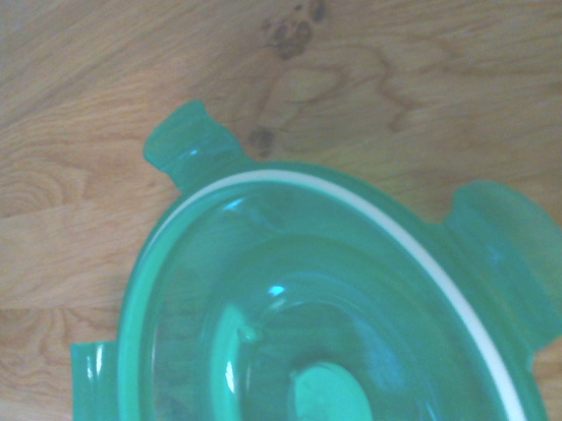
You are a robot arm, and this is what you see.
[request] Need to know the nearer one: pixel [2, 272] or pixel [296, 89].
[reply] Pixel [296, 89].
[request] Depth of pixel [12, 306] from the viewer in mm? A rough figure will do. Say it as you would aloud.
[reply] Three hundred fifty millimetres.
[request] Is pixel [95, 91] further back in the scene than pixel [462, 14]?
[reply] Yes.
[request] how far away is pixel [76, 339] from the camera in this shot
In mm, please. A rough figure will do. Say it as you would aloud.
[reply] Three hundred eleven millimetres.
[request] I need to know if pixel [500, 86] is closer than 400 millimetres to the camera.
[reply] Yes.
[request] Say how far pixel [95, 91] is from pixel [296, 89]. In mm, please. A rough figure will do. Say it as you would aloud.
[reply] One hundred twenty-four millimetres.
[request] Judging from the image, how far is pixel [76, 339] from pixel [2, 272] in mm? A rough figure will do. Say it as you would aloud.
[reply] Seventy-nine millimetres.
